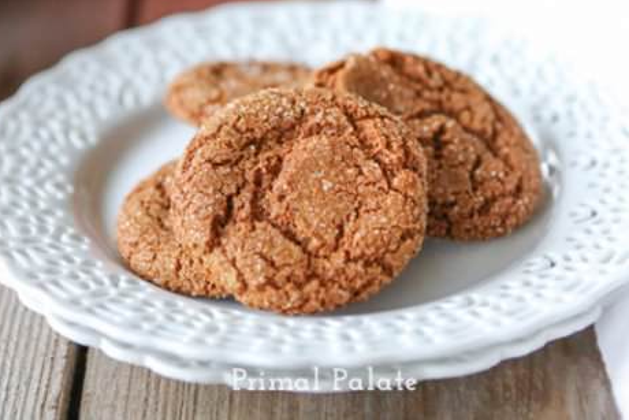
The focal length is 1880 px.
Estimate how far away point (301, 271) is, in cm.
53.2
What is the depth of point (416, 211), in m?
0.539
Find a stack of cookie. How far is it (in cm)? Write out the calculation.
Location: (323, 181)
Opposite edges: (118, 222), (528, 140)
Span in pixels = √((528 − 118)² + (222 − 140)²) = 418 px
True span ≈ 12.2 cm
Depth = focal length × true span ÷ span in pixels = 1880 × 12.2 ÷ 418 = 54.9 cm
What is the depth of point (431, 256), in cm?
57.3
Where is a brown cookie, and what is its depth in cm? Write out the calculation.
Location: (302, 200)
Opposite edges: (174, 200), (425, 197)
Span in pixels = √((425 − 174)² + (200 − 197)²) = 251 px
True span ≈ 7.2 cm
Depth = focal length × true span ÷ span in pixels = 1880 × 7.2 ÷ 251 = 53.9 cm
